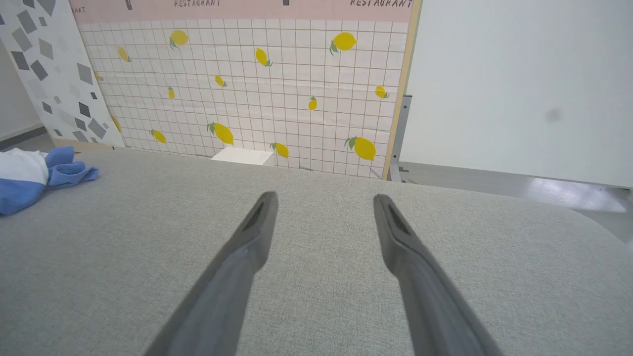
More than 0.4 m between the camera and the spot at column 513, row 256?
A) Yes
B) No
=> B
More than 0.7 m between the camera and the spot at column 97, row 23?
A) Yes
B) No
=> A
More than 0.9 m between the camera and the spot at column 158, row 150?
A) Yes
B) No
=> A
More than 0.5 m between the camera and the spot at column 374, row 235?
A) No
B) Yes
=> A
More than 0.4 m between the camera and the spot at column 362, row 95?
A) No
B) Yes
=> B
